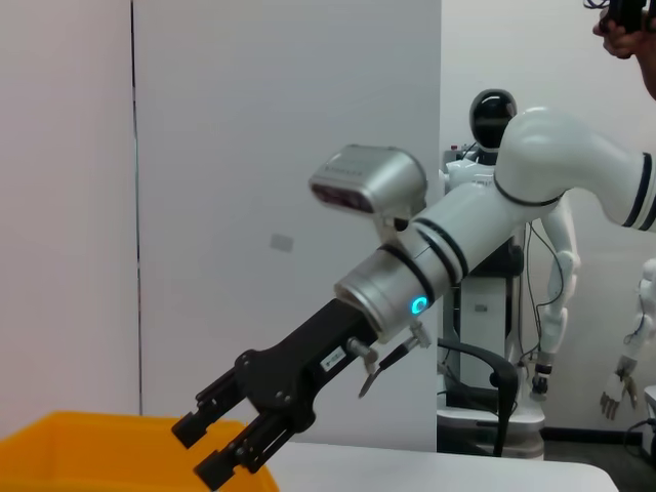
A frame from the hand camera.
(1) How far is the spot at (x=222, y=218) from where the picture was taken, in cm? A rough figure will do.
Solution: 83 centimetres
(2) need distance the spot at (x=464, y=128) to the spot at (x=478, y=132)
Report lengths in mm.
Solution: 516 millimetres
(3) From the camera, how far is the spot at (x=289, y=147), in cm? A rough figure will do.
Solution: 81 centimetres
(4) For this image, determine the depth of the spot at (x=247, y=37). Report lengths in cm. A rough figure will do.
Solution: 81 centimetres
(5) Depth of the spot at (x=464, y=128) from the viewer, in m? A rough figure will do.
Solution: 2.68 metres
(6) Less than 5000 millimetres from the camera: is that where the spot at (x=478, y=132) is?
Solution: Yes
